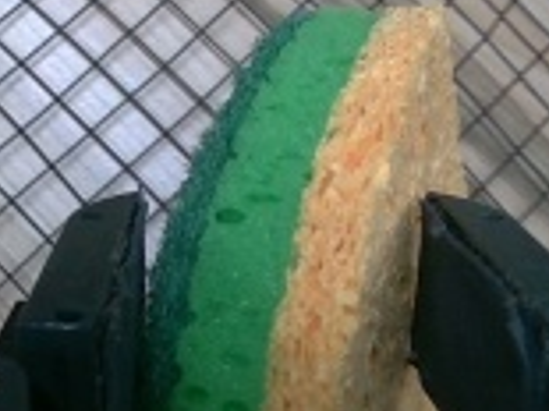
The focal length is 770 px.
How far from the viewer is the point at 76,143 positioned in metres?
0.188

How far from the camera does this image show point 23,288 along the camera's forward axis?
17.9cm

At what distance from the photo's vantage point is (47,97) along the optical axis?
0.624 ft

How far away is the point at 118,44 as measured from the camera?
0.637 feet

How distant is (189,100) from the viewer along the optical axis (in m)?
0.193

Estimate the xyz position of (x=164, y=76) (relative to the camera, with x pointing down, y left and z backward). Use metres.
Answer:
(-0.033, 0.028, -0.193)

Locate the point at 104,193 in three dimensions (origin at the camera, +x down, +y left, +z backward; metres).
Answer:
(-0.003, 0.042, -0.187)

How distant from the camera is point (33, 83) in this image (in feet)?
0.626

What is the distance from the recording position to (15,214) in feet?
0.601

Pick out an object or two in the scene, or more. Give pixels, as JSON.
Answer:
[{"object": "sponge", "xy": [302, 313]}]

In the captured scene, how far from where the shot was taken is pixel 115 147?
18.9 centimetres
